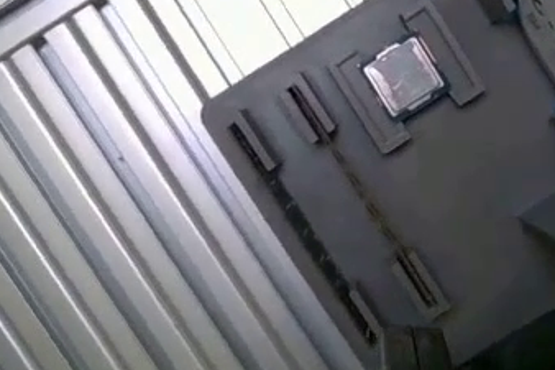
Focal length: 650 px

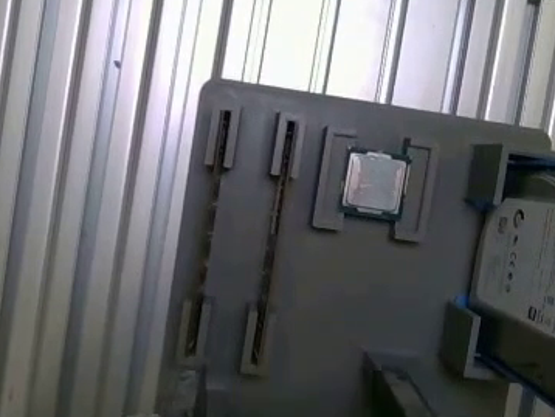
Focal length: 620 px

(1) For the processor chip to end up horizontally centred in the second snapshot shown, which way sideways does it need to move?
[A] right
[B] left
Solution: B
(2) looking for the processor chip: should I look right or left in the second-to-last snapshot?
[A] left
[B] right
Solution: B
